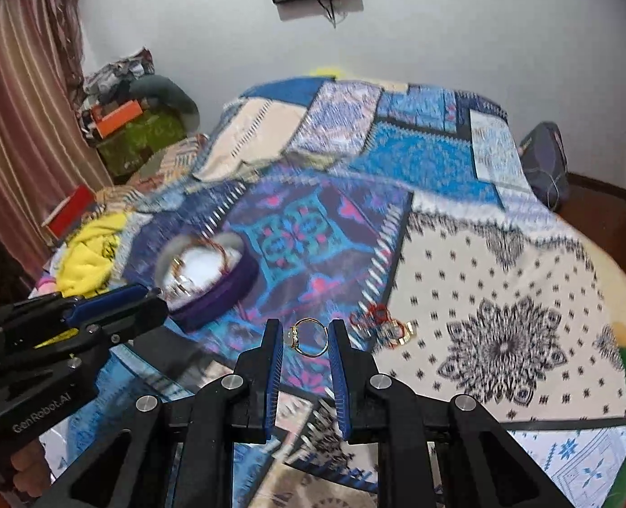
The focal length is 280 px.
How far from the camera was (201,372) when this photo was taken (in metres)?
0.193

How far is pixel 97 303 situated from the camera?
12.9 centimetres

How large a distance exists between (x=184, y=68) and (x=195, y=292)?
1713mm

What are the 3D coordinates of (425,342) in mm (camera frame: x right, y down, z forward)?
(90, 70, 202)

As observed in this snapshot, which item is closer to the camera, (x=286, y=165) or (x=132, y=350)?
(x=132, y=350)

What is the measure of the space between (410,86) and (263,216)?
2.026ft

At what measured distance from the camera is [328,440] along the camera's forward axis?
0.487ft

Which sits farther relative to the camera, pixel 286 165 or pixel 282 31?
pixel 282 31

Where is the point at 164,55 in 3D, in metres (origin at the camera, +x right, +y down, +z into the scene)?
(-0.897, -1.242, 1.220)

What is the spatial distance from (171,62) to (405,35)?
133.6 centimetres

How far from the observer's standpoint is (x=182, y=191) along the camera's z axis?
17.14 inches

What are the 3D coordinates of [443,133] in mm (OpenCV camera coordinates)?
(285, -261, 520)

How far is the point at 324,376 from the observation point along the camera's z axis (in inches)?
7.46

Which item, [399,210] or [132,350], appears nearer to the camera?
[132,350]

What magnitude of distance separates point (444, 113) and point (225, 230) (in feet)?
1.835

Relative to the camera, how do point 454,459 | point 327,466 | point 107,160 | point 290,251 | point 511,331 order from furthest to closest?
1. point 107,160
2. point 290,251
3. point 511,331
4. point 327,466
5. point 454,459

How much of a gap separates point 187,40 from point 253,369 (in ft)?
5.911

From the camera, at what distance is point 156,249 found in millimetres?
303

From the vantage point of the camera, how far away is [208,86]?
1.368 m

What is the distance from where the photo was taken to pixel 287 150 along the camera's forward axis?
553mm

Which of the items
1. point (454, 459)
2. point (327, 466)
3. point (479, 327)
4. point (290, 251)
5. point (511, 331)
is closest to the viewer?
point (454, 459)

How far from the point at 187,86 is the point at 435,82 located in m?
1.410

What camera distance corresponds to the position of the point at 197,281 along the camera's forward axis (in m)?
0.234
